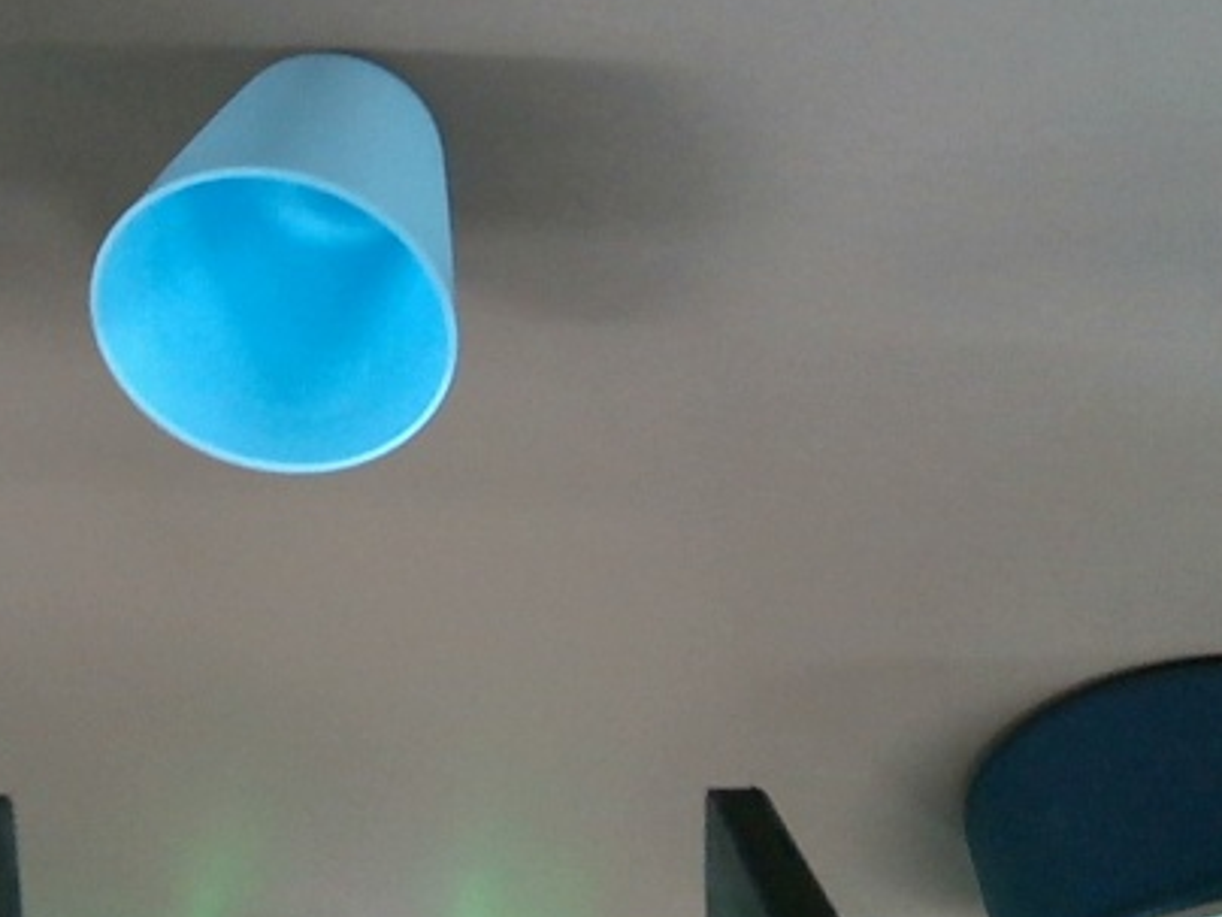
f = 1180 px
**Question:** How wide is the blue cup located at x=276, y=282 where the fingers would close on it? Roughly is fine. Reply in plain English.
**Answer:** 8 cm or so.

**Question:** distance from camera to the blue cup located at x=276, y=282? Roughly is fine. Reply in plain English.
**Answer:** About 31 cm from the camera.

